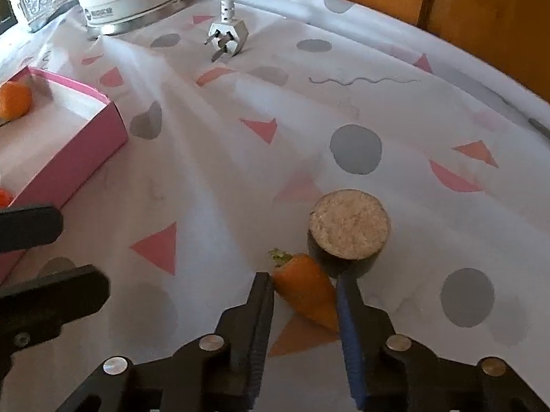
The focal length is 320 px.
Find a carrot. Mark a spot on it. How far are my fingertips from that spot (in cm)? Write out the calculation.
Where the fingertips would meet: at (305, 283), depth ≈ 12.9 cm
Carrot: at (300, 280), depth ≈ 11.7 cm
Ahead = object depth - fingertip depth = 11.7 - 12.9 = -1.2 cm
Right of the fingertips ≈ -0.2 cm
Down from the fingertips ≈ -0.5 cm
Distance = √(ahead² + right² + down²) = √((-1.2)² + (-0.2)² + (-0.5)²) = 1.3 cm
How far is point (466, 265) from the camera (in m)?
0.151
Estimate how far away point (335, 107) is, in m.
0.212
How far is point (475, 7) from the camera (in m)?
0.214
